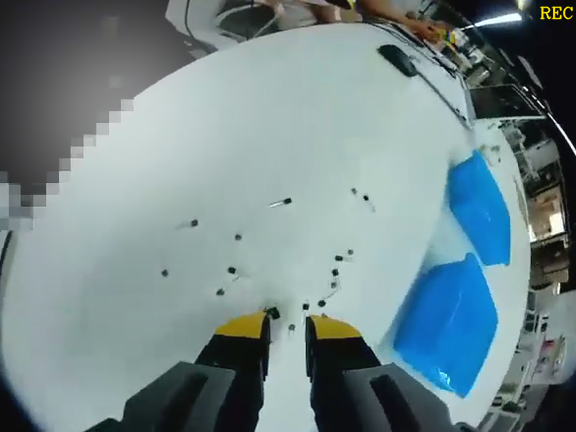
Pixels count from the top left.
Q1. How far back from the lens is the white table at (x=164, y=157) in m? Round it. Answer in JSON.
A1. {"estimate_m": 0.15}

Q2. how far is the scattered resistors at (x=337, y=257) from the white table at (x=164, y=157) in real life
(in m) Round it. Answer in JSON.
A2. {"estimate_m": 0.16}

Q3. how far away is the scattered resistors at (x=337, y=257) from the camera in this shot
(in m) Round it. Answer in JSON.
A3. {"estimate_m": 0.16}

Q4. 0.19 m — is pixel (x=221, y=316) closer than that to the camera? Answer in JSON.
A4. {"estimate": true}

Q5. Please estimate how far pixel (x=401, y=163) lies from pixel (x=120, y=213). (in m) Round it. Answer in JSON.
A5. {"estimate_m": 0.29}

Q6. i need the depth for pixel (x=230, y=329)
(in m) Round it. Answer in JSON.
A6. {"estimate_m": 0.09}

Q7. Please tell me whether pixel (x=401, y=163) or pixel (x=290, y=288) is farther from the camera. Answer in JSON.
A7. {"estimate": "pixel (x=401, y=163)"}

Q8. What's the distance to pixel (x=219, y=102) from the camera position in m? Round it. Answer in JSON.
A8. {"estimate_m": 0.17}

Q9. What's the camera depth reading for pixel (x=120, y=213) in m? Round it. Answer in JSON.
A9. {"estimate_m": 0.13}

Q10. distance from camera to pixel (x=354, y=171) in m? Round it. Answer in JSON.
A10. {"estimate_m": 0.19}

